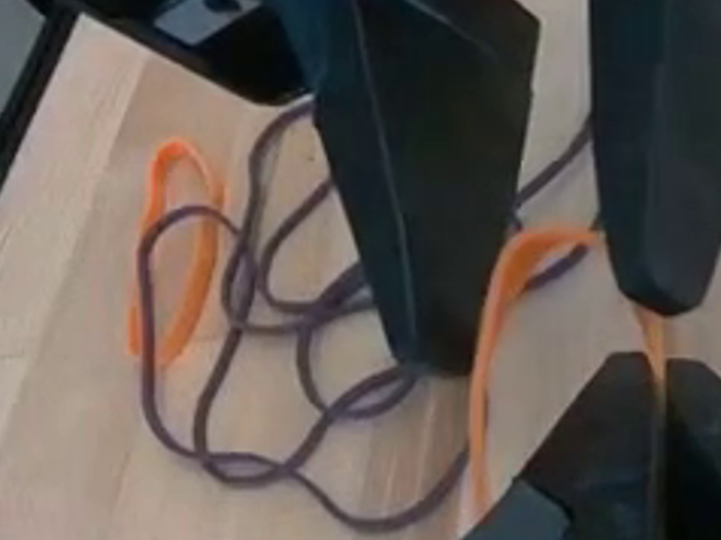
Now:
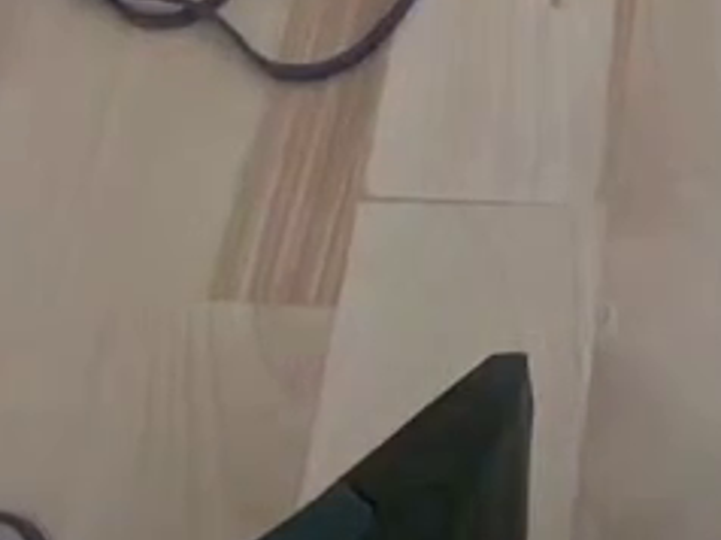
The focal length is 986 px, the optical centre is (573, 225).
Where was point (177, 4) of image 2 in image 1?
[264, 466]
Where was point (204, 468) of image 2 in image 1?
out of view
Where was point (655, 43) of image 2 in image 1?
hidden
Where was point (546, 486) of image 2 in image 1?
out of view
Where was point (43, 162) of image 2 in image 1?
out of view
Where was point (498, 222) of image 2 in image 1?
out of view
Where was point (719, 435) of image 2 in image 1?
out of view
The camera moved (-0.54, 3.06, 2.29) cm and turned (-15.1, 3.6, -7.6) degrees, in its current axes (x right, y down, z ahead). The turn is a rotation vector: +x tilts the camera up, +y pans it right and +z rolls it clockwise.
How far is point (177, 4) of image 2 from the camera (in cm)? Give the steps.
Match in image 1: (264, 466)
Lens distortion: small
Without the rotation = (264, 466) rotated by (15.1, -3.6, 7.6) degrees = (190, 158)
Disparity in y = 158 - 4 = 154 px
Pixels from centre = 158 - 225 = -67 px
Depth = (focal length · move down - pixels from centre · move ahead) / disparity = (986 · 3.06 - (-67) · 2.29) / 154 = (3017.16 - (-153.43)) / 154 = 3170.59 / 154 = 20.6 cm
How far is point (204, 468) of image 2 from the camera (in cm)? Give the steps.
Match in image 1: out of view, so can't triangulate
Depth ≈ 16.7 cm
